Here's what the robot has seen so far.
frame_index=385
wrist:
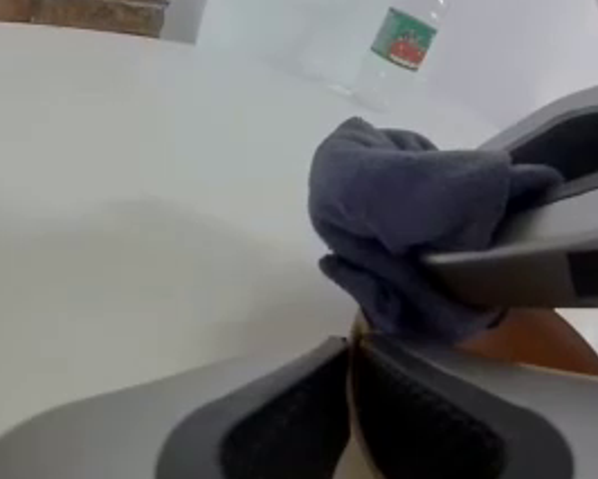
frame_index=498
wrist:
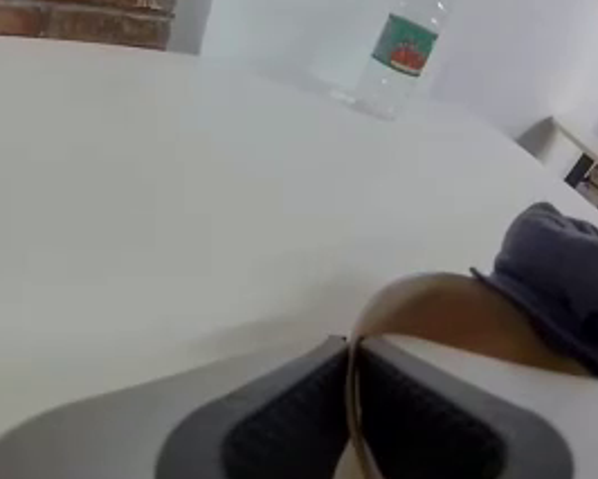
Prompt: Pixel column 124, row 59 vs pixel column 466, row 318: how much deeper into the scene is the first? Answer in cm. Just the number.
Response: 13.5

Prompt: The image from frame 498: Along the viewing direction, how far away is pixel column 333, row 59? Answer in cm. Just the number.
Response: 40.2

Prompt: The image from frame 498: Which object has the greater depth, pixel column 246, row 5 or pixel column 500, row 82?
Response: pixel column 500, row 82

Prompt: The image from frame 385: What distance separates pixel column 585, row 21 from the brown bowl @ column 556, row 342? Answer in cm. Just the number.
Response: 163.1

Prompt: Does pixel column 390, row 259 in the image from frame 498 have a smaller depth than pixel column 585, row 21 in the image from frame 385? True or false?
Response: True.

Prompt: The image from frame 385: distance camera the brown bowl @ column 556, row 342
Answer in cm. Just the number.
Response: 14.1

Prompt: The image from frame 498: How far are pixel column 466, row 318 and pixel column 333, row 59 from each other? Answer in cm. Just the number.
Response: 37.9

